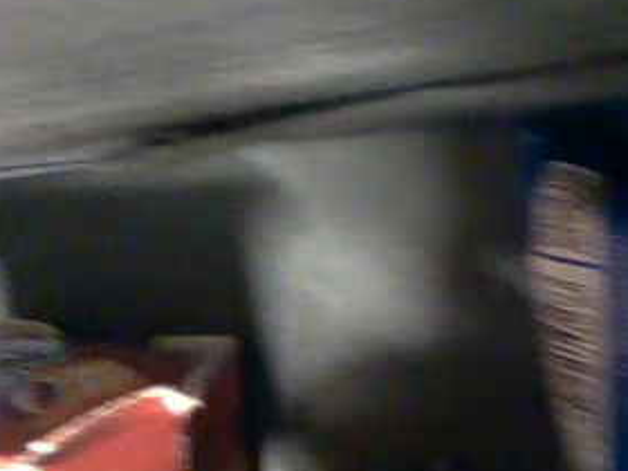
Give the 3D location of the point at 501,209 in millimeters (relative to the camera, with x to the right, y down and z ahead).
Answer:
(32, -4, 120)

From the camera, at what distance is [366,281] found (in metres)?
0.134

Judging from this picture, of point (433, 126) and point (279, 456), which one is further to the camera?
point (279, 456)

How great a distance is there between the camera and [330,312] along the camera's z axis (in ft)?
0.454

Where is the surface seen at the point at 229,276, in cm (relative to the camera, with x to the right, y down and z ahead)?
(-1.6, 0.8, 14.6)

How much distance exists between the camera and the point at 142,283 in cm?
15.6

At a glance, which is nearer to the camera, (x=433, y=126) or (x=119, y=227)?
(x=433, y=126)

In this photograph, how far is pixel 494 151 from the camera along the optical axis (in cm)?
11.9

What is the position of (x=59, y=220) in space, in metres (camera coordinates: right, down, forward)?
(-0.053, -0.003, 0.162)

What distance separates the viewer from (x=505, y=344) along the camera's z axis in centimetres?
12.4

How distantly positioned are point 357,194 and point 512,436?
0.051 meters

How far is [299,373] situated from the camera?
0.144 m

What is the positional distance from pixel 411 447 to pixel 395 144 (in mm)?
57

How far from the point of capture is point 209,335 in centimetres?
15.0

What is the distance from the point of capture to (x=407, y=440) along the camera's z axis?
0.136 metres

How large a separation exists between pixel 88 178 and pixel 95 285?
23 millimetres

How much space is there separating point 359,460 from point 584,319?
0.072m

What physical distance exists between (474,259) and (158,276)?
66 mm

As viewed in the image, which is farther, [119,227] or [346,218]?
[119,227]

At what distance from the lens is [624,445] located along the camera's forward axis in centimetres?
8.0

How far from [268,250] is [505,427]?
0.055m
